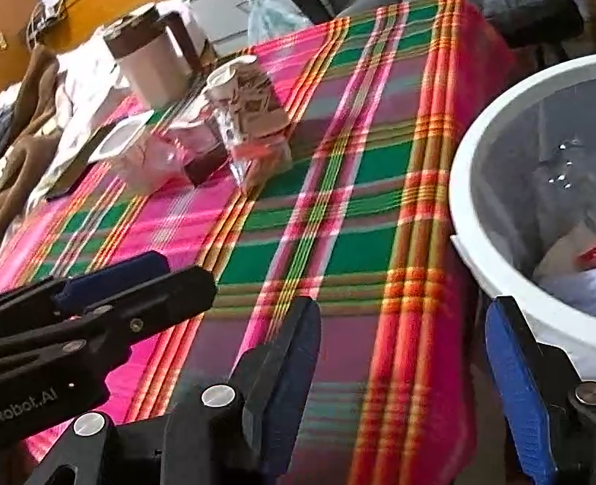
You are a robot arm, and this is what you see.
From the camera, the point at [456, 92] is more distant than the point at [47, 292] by twelve centimetres.
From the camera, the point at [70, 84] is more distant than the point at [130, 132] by one hundred two centimetres.
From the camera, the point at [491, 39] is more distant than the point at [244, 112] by ten centimetres.
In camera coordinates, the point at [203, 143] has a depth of forty-one centimetres.
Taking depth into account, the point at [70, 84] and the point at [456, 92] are one hundred fifty-five centimetres apart.
